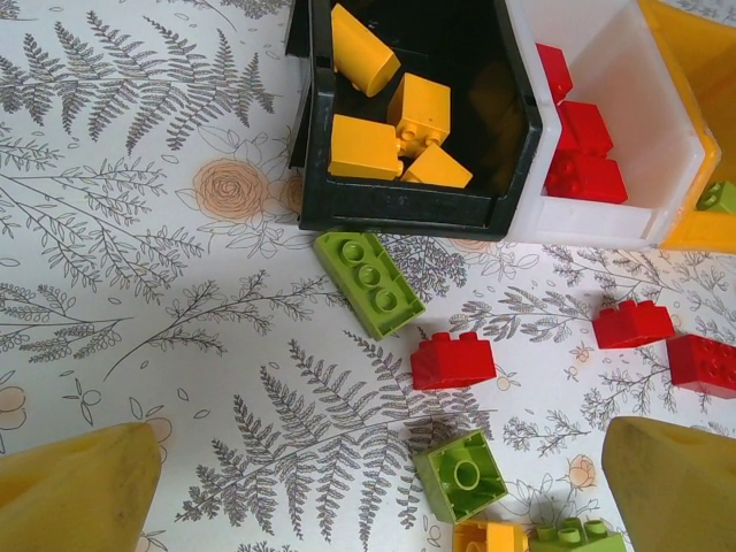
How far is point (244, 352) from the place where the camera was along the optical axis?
0.218m

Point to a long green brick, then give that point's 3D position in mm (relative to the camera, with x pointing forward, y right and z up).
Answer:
(368,284), at (244, -2, -4)

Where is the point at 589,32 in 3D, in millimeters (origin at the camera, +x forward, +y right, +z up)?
(333, 164, 184)

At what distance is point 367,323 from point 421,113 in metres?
0.132

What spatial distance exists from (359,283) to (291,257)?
0.040m

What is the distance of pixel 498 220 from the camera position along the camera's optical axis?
0.822 feet

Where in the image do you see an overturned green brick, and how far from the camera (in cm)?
[466,475], 21.1 cm

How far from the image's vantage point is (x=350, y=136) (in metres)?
0.244

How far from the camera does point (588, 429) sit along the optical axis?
26.3 centimetres

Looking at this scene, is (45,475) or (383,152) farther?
(383,152)

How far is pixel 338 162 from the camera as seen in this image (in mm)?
237

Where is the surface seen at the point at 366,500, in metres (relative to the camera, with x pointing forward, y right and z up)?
(0.210, -0.003, -0.105)

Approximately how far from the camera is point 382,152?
0.248 metres

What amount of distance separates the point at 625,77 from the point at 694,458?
0.324m

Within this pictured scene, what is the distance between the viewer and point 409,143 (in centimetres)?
27.8

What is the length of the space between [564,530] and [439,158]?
0.665 ft

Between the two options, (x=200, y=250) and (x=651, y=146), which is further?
(x=651, y=146)

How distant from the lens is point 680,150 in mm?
275

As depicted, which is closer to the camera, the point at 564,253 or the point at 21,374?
the point at 21,374
